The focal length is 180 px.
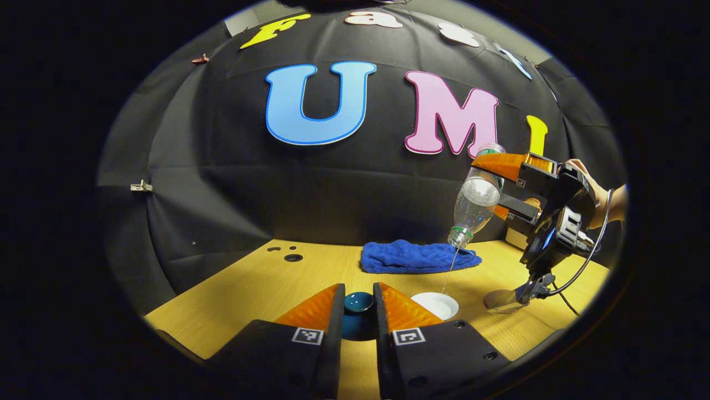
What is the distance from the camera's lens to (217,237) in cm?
51.6

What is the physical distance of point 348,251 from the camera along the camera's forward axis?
0.541 m

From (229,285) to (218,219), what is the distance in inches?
13.95

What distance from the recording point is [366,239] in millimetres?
560

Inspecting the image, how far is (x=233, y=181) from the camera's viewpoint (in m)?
0.469

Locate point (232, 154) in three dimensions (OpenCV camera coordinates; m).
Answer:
(-0.385, -0.168, 0.434)

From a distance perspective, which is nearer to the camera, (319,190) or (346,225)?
(319,190)

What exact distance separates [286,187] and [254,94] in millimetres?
358

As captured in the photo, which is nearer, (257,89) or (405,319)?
(405,319)

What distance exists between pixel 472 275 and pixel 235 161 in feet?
2.507

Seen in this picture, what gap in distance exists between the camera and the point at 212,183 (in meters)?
0.458

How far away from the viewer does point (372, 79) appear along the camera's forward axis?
0.375 m

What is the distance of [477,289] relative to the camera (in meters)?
0.270

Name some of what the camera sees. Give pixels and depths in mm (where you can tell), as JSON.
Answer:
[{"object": "wooden table", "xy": [233, 289], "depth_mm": 260}, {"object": "dark teal ceramic teacup lid", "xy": [358, 304], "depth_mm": 109}, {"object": "white round teacup", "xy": [436, 304]}]

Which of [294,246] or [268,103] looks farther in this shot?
[294,246]

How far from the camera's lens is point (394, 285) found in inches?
13.36

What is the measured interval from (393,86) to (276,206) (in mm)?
537

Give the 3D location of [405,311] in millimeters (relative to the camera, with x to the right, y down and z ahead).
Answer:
(32, 79, 88)
